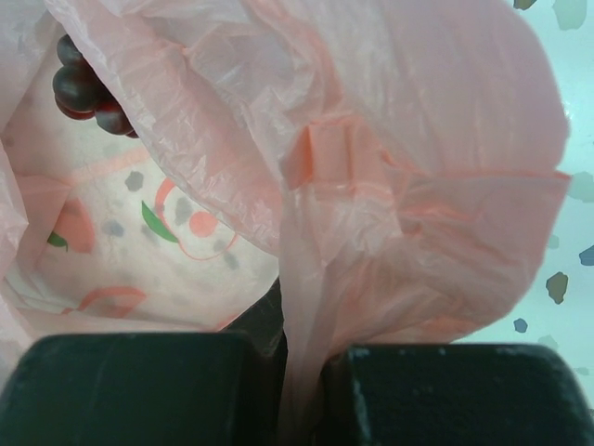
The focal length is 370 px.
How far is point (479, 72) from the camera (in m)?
0.158
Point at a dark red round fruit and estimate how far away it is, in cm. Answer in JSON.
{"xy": [112, 120], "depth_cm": 17.8}
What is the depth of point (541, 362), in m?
0.033
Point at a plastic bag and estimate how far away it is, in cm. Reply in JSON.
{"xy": [378, 139], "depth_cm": 15.4}
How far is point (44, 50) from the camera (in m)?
0.216
